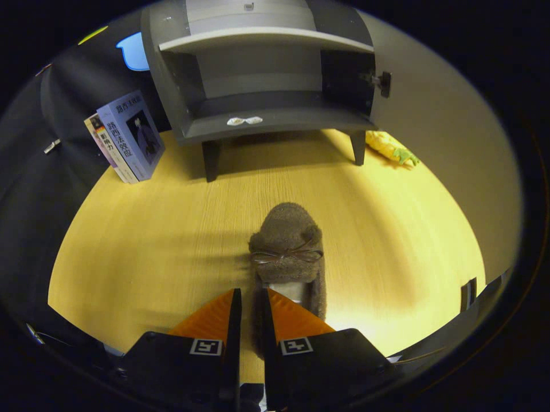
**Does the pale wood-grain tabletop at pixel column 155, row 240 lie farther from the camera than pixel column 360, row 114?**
no

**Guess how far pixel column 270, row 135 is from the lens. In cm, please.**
Estimated at 47.1 cm.

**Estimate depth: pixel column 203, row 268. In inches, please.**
Roughly 9.6 in.

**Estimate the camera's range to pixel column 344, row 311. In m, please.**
0.196 m or so.

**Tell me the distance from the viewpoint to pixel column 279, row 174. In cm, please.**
Roughly 36.5 cm from the viewpoint.

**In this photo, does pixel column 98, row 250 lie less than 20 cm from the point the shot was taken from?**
no

